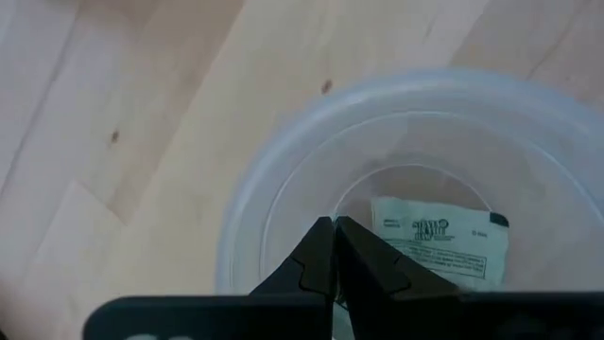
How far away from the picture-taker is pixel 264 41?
138 mm

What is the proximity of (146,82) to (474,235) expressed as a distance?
6.46 inches

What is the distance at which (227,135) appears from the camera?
0.471 feet

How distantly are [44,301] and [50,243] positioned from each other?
35 mm

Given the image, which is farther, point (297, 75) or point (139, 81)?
point (139, 81)

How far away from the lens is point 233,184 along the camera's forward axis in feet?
0.47

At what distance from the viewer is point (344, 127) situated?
0.417ft

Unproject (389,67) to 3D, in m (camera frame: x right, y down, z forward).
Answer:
(0.035, -0.041, 0.123)

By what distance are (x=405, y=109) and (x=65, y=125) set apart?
183mm

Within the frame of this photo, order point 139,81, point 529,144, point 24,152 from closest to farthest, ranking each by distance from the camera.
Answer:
1. point 529,144
2. point 139,81
3. point 24,152

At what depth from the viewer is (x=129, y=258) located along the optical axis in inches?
6.32

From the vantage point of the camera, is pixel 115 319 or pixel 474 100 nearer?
pixel 115 319

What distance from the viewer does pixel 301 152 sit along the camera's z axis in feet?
0.43

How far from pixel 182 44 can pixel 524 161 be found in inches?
6.16

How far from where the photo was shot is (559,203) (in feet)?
0.35

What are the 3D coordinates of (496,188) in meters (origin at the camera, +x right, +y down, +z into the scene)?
(0.072, 0.007, 0.112)

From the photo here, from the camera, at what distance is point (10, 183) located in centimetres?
18.6

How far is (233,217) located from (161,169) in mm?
47

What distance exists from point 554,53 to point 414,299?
0.11 metres

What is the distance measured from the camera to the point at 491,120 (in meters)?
0.11

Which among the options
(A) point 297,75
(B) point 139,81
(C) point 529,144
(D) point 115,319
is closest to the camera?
(D) point 115,319

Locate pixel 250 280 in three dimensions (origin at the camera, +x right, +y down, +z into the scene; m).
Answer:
(-0.024, 0.051, 0.140)
